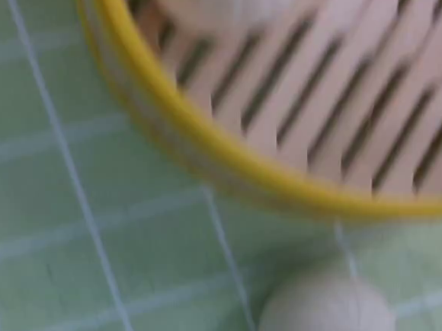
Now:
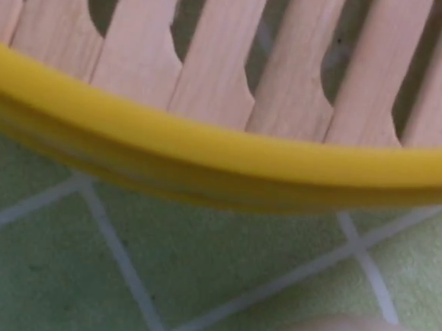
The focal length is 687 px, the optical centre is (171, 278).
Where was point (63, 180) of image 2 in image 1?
[195, 185]
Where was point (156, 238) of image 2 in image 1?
[239, 221]
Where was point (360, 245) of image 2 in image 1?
[344, 239]
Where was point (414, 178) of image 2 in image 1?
[381, 202]
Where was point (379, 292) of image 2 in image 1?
[350, 265]
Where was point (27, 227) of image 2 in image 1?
[173, 207]
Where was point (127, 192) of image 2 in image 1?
[227, 195]
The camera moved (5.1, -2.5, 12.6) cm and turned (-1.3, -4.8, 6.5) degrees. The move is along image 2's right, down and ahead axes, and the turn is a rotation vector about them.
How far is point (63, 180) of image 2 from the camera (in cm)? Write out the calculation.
Same point in image 1: (195, 185)
Lens distortion: small
Corrected for the turn = (195, 185) rotated by (1.3, 4.8, -6.5) degrees = (241, 163)
Disparity in x = 241 - 63 = 178 px
Pixels from centre = 241 - 171 = 70 px
Depth = (focal length · move right - pixels from centre · move ahead) / disparity = (687 · 5.1 - 70 · 12.6) / 178 = (3503.7 - 882) / 178 = 2621.7 / 178 = 14.7 cm
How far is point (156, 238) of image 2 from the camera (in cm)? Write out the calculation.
Same point in image 1: (239, 221)
Lens distortion: small
Corrected for the turn = (239, 221) rotated by (1.3, 4.8, -6.5) degrees = (290, 194)
Disparity in x = 290 - 156 = 134 px
Pixels from centre = 290 - 171 = 119 px
Depth = (focal length · move right - pixels from centre · move ahead) / disparity = (687 · 5.1 - 119 · 12.6) / 134 = (3503.7 - 1499.4) / 134 = 2004.3 / 134 = 15.0 cm
